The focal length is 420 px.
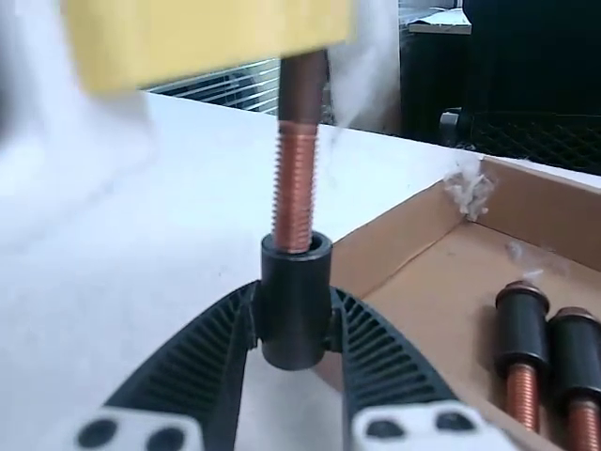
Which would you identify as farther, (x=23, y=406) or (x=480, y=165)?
(x=480, y=165)

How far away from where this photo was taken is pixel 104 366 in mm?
179

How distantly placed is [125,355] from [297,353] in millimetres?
104

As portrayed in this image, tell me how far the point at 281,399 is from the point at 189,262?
0.107 m

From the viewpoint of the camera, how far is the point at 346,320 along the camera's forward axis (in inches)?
4.29

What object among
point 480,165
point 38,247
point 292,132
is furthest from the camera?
point 38,247

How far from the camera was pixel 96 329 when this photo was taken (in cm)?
19.8

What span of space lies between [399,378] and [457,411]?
0.54 inches

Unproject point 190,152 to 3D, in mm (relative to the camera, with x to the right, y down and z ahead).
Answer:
(-108, -66, 382)

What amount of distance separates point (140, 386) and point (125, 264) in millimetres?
173

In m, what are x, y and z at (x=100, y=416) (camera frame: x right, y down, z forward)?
(-0.037, 0.033, 0.074)

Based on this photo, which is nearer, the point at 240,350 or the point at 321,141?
the point at 240,350

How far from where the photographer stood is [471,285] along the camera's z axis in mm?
194

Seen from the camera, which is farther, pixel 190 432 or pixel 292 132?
pixel 292 132

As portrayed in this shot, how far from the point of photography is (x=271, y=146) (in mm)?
386

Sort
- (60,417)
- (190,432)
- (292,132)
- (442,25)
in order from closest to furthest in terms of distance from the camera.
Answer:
(190,432)
(292,132)
(60,417)
(442,25)

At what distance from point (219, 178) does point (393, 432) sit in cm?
28.4

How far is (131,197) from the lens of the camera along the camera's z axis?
314 mm

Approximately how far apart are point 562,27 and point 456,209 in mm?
369

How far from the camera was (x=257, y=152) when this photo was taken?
0.374m

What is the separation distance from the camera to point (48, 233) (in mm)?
272

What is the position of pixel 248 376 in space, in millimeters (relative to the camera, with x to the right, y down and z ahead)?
(-26, 62, 174)

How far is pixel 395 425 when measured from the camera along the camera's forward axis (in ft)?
0.243
